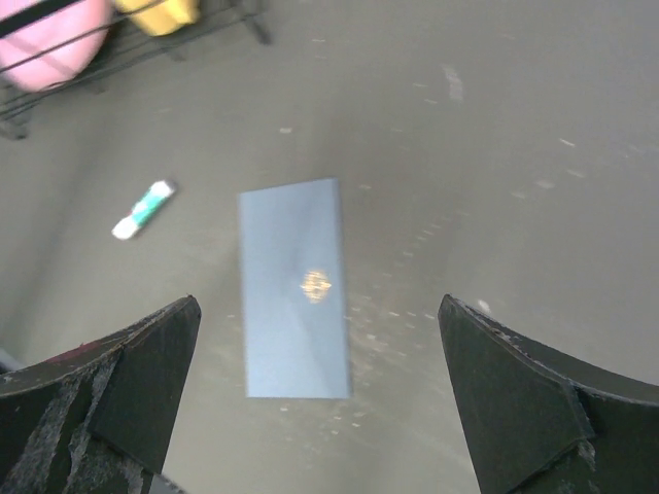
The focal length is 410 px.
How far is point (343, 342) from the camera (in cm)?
39.6
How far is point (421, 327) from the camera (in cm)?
37.7
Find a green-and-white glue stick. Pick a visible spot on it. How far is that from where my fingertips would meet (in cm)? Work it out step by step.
Where the fingertips would meet: at (319, 305), depth ~ 14.9 cm
Green-and-white glue stick: at (163, 189), depth ~ 46.6 cm
Forward = object depth - fingertip depth = 46.6 - 14.9 = 31.7 cm
Right of the fingertips ~ -18.9 cm
Down from the fingertips ~ -9.0 cm
Straight-line distance = sqrt(forward**2 + right**2 + down**2) = sqrt(31.7**2 + (-18.9)**2 + (-9.0)**2) = 38.0 cm
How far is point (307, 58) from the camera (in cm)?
44.7
